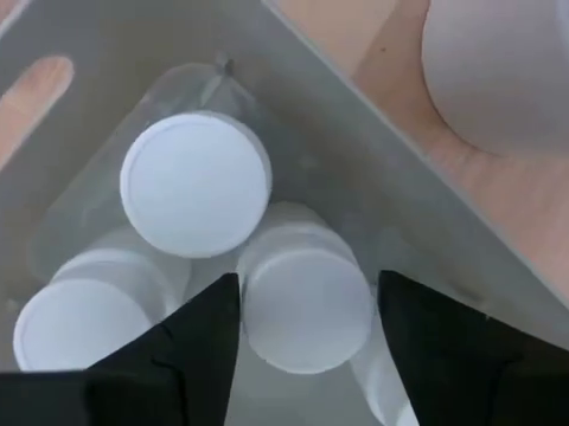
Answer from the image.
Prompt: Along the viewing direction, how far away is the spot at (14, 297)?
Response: The camera sees the spot at (14, 297) at a depth of 6.3 inches.

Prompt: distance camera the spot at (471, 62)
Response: The distance between the lens and the spot at (471, 62) is 5.3 inches.

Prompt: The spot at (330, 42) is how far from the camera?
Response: The distance from the camera to the spot at (330, 42) is 6.3 inches.

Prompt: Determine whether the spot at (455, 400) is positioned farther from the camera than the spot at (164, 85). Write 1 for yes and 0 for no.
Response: 0

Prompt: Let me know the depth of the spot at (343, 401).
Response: From the look of it, the spot at (343, 401) is 7.3 inches from the camera.

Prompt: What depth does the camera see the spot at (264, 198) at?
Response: Seen from the camera, the spot at (264, 198) lies at a depth of 3.7 inches.

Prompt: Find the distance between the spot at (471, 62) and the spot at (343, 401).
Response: The 3D distance between the spot at (471, 62) and the spot at (343, 401) comes to 6.2 inches.

